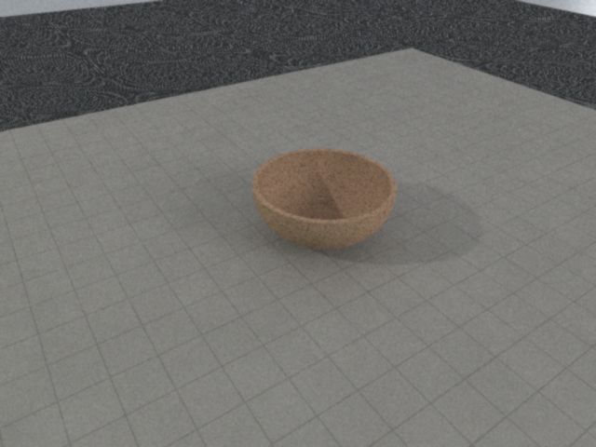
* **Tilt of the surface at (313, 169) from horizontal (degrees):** 71
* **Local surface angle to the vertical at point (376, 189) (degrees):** 20
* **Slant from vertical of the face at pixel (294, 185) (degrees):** 36
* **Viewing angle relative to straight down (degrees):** 54
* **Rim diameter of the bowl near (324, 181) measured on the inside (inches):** 4.4
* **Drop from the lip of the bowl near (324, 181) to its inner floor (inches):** 1.9
